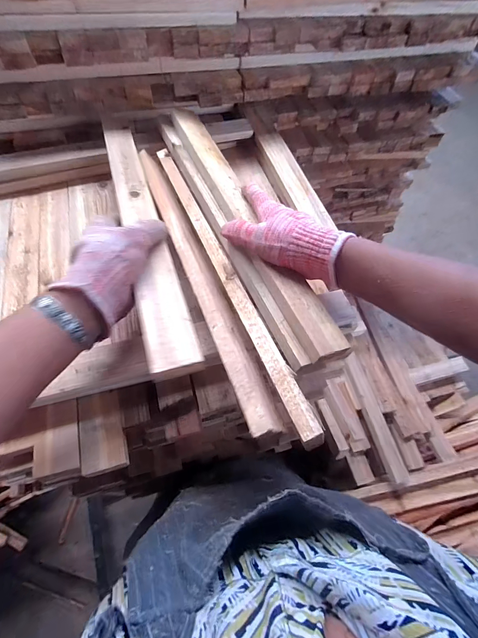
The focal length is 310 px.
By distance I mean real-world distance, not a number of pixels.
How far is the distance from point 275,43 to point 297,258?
0.436 meters

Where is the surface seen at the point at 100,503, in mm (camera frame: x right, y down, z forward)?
(-765, 1016, 1703)

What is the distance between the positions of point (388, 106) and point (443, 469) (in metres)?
0.795

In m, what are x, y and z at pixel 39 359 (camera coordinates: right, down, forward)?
(-0.157, 0.032, 0.242)

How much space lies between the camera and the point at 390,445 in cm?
67.1

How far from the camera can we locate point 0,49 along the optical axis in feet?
1.436

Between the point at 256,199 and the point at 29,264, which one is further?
the point at 29,264

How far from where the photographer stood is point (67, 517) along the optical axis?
5.696ft

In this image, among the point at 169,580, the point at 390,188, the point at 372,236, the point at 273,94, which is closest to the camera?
the point at 169,580

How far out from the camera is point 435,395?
2.811ft

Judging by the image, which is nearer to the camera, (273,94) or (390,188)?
(273,94)

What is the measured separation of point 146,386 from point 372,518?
0.819ft

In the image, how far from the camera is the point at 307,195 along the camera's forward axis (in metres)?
0.486

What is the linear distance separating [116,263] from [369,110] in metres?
0.681

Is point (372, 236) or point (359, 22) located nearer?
point (359, 22)

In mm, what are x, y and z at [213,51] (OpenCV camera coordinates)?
(-43, -442, 510)

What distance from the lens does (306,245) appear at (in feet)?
1.036

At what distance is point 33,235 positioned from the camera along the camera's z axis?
0.451 m

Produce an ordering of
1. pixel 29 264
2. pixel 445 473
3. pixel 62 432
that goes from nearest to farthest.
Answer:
pixel 62 432
pixel 29 264
pixel 445 473

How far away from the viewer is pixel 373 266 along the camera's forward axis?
29.0 centimetres

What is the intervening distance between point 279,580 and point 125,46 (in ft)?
2.200

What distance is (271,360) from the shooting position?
278 millimetres

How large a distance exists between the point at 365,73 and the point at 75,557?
2.396m
